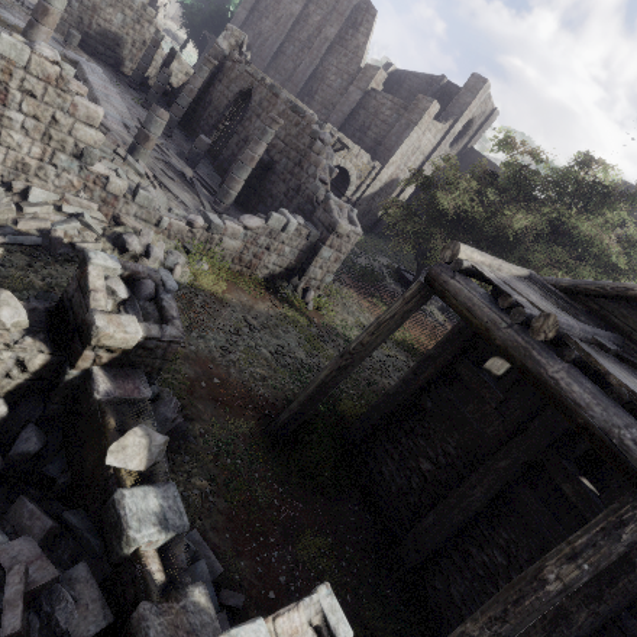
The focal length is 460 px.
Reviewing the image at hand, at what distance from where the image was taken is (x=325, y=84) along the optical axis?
3348cm

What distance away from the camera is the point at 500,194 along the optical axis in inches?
907

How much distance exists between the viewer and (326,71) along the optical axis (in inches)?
1316

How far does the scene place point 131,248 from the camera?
11.5m

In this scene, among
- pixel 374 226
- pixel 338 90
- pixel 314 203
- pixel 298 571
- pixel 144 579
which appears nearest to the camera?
pixel 144 579

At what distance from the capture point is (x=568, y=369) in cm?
626

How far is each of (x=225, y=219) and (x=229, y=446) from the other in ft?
25.0

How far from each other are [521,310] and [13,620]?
6.82 metres

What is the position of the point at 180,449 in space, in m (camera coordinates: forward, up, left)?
(8.16, -2.18, 2.35)

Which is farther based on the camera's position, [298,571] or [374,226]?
[374,226]

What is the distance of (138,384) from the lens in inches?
256

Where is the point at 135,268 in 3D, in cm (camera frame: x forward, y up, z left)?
(693, 78, 273)

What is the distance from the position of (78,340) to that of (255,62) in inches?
1455

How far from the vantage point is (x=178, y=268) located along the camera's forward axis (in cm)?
1230

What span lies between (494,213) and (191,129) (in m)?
16.2

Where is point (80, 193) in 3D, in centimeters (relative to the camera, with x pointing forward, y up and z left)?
(1099, 305, 572)

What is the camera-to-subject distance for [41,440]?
243 inches

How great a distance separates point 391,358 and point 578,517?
1015 cm

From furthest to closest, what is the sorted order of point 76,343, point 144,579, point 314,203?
point 314,203 > point 76,343 > point 144,579

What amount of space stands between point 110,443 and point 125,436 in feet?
0.76

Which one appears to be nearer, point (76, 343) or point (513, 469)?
point (76, 343)

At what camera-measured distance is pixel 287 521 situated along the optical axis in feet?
27.4

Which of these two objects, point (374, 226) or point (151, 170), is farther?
point (374, 226)
